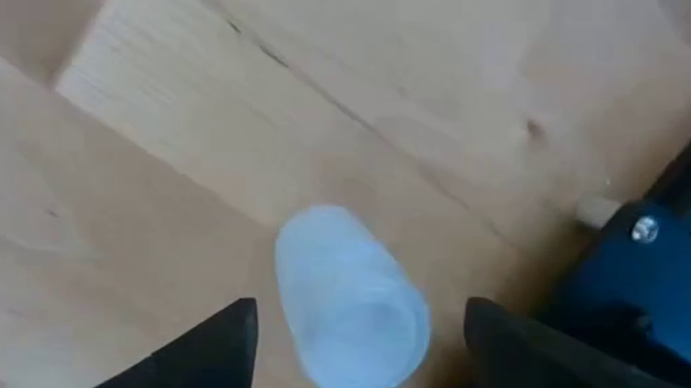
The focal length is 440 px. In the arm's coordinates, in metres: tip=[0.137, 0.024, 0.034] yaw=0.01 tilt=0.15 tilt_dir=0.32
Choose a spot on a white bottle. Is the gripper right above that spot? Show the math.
White bottle: at (357, 314)
Spot straight below the gripper: (374, 316)
Gap right in the image ≈ -0.006 m
Gap up in the image ≈ 0.006 m
Image right, in the arm's axes = (cos(yaw), sin(yaw)) = (cos(0.01), sin(0.01)) = (1.000, 0.010)
Image up, in the arm's axes = (-sin(yaw), cos(yaw)) = (-0.010, 1.000)
Move = gap right · image right + gap up · image up = -0.006 · (1.000, 0.010) + 0.006 · (-0.010, 1.000) = (-0.006, 0.006) m
Goal = tip + move = (0.137, 0.024) + (-0.006, 0.006) = (0.131, 0.030) m
Distance to move = √((-0.006)² + 0.006²) = 0.008 m
Lined up (within 0.02 m)? 0.008 < 0.02, so yes
